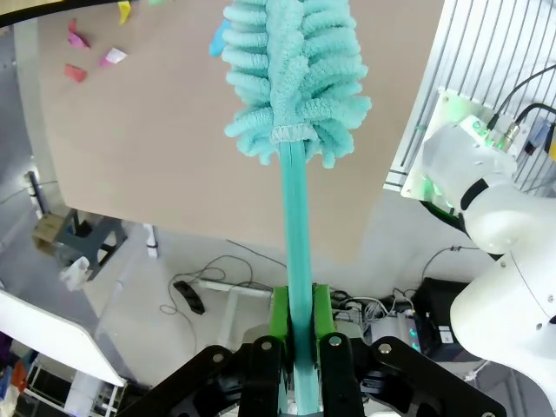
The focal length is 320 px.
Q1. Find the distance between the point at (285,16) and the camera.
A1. 10.3 cm

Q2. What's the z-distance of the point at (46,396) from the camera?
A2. 388.4 cm

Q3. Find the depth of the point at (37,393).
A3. 383.6 cm

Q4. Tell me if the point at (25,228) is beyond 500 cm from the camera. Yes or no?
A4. No

